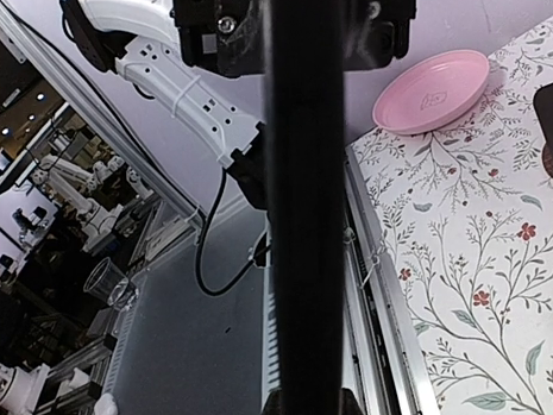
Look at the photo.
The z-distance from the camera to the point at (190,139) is 727 millimetres.
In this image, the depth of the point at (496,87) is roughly 491 millimetres.
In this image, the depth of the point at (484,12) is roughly 587 millimetres.
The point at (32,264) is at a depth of 3058 millimetres.
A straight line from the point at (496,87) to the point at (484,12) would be 206 millimetres long.
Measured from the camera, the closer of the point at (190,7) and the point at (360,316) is the point at (190,7).
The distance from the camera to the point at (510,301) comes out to 286 millimetres.
